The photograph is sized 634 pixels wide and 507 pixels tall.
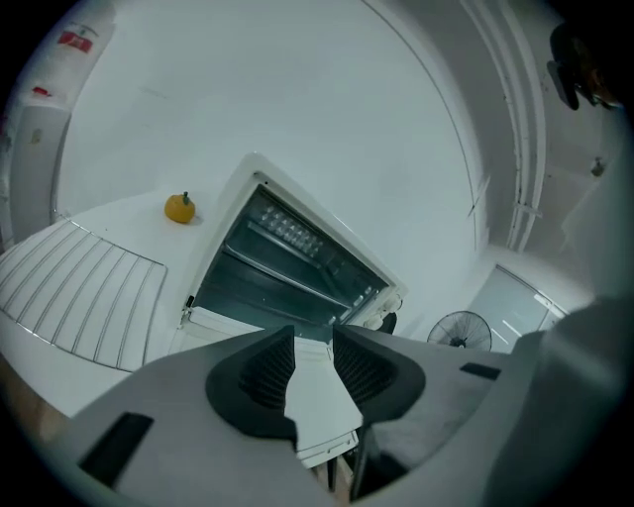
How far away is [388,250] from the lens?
0.842 m

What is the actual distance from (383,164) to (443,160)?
0.536 metres

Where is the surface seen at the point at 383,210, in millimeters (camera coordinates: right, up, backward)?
(343, 222, -704)

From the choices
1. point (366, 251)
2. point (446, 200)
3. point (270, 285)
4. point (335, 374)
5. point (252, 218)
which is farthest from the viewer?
point (446, 200)

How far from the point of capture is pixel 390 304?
1.030 feet

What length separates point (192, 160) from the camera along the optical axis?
370 mm

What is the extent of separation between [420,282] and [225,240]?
1.480m

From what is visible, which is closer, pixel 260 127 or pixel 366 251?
pixel 366 251

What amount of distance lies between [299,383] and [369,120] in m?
0.886

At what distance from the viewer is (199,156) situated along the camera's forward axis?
37.4 centimetres

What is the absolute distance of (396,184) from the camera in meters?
0.662

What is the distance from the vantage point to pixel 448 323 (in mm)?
1261

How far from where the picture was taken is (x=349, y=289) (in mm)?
389

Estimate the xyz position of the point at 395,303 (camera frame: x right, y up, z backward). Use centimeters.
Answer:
(18.4, -11.5, -31.4)

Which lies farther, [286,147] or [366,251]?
[286,147]

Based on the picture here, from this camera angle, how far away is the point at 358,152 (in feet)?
1.764

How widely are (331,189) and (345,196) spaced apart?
71 millimetres

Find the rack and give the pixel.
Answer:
[74,298]
